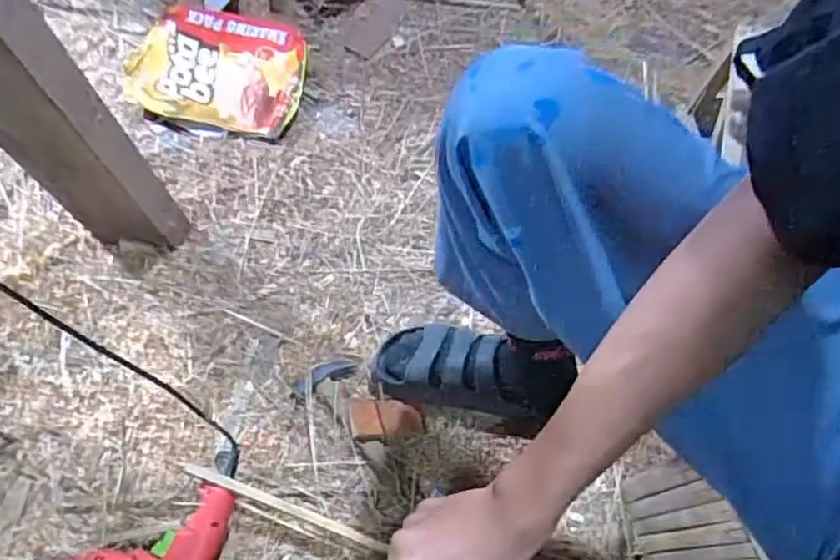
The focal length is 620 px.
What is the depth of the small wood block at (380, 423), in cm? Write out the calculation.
Edge pixels: (347, 419), (423, 421)
Physical size ≈ 10.0 cm
Size in the image = √((423 − 347)² + (421 − 419)²) = 76 px
Depth = focal length × physical size / size in the image = 620 × 10.0 / 76 = 81.6 cm
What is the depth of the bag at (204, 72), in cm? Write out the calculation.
Edge pixels: (130, 56), (305, 87)
Physical size ≈ 29.7 cm
Size in the image = √((305 − 130)² + (87 − 56)²) = 178 px
Depth = focal length × physical size / size in the image = 620 × 29.7 / 178 = 103.4 cm
